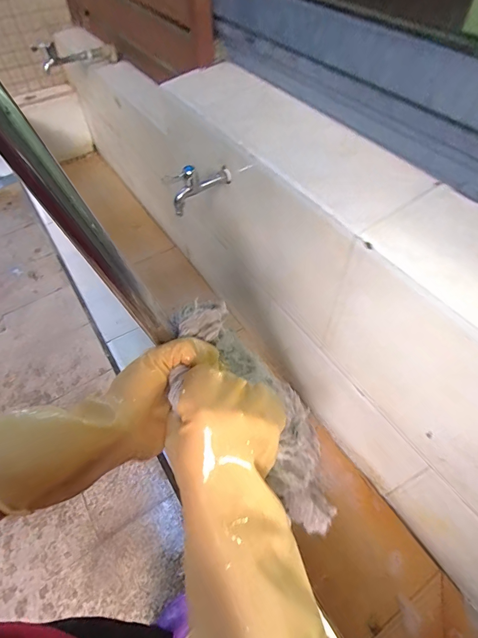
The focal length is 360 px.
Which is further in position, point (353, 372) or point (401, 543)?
point (401, 543)

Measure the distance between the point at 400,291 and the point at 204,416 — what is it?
0.355m

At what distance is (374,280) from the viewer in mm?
518

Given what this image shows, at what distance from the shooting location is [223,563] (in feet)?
0.767

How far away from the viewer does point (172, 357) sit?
0.307 metres

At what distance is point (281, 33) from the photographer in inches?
26.60

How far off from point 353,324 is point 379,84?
372mm

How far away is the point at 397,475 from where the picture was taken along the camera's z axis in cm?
77.3

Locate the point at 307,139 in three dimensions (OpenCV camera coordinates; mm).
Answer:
(125, -326, 660)

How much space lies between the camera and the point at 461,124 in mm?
472

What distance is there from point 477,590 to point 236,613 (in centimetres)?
69.9

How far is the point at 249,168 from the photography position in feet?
2.329

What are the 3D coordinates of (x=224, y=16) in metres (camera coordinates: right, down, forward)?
(-0.030, -0.642, 0.771)

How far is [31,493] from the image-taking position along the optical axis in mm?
283

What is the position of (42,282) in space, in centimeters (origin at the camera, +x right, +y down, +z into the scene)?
(-109.8, -20.5, 202.7)

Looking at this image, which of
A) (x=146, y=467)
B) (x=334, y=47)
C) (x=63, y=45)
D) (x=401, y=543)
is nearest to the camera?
(x=334, y=47)

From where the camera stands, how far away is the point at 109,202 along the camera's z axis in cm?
158.3

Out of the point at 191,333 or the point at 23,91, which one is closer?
the point at 191,333

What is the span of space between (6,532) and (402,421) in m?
1.366

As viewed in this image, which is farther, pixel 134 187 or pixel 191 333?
pixel 134 187

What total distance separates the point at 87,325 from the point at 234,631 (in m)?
1.796

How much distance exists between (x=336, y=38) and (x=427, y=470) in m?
0.725

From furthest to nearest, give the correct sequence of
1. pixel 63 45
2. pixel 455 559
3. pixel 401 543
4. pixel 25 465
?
pixel 63 45 > pixel 401 543 > pixel 455 559 > pixel 25 465
